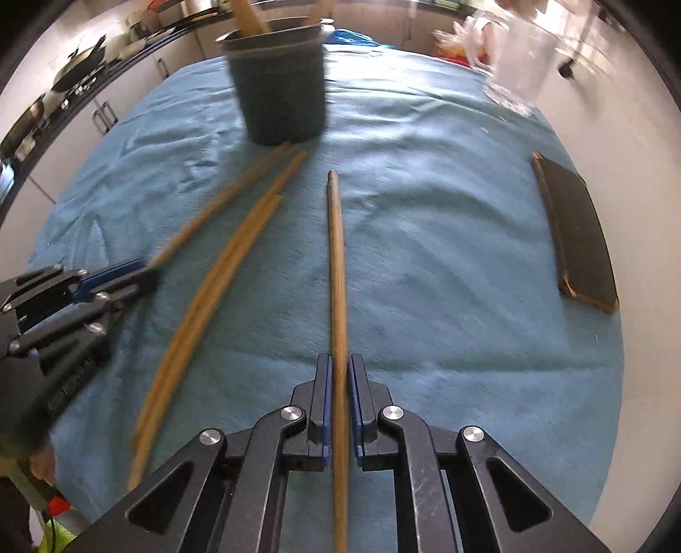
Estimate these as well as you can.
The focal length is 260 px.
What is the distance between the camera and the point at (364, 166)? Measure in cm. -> 17.7 cm
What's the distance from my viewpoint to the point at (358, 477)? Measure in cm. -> 10.7 cm
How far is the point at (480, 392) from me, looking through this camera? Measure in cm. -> 12.1 cm
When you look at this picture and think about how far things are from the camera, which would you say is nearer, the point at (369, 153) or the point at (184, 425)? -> the point at (184, 425)
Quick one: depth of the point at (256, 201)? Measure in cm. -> 16.8 cm
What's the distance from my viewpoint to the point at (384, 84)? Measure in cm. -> 23.0 cm
